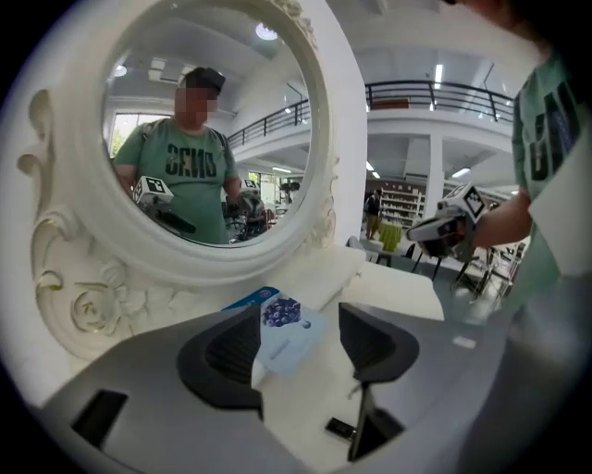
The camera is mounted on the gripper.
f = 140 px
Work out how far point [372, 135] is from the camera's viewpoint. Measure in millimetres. around 2298 mm
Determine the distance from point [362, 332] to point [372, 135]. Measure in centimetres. around 342.7 cm
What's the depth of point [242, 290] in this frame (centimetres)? around 23.6 cm
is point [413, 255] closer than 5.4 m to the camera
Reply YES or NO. YES
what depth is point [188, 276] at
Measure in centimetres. around 14.2 cm
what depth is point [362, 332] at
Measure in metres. around 0.062 m
